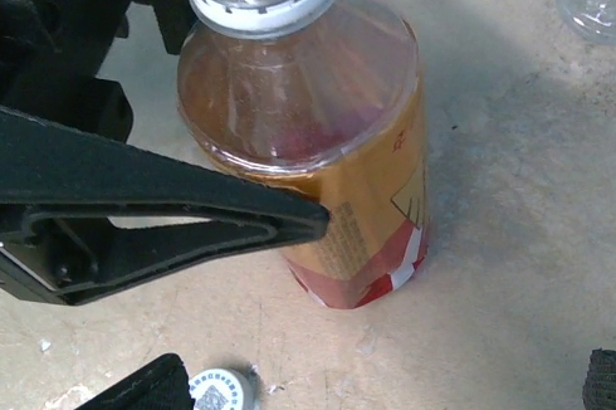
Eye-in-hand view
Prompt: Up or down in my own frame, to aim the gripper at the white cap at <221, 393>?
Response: down

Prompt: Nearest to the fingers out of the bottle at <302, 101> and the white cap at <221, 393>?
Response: the bottle

